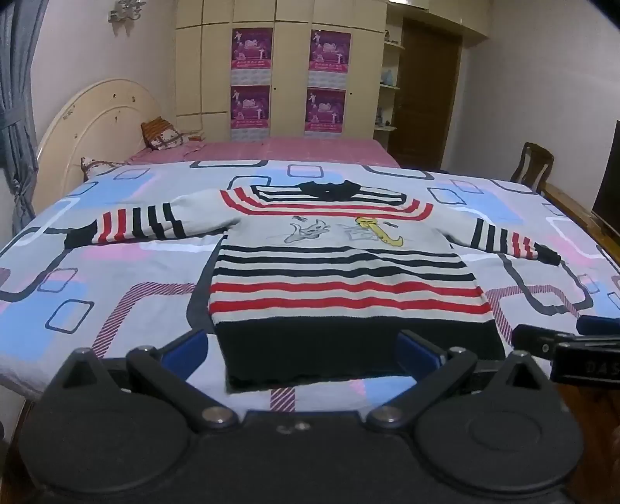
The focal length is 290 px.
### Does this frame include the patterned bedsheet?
Yes

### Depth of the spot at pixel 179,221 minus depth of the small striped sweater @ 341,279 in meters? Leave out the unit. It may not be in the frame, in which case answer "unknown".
0.085

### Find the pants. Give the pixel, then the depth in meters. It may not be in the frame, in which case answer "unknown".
unknown

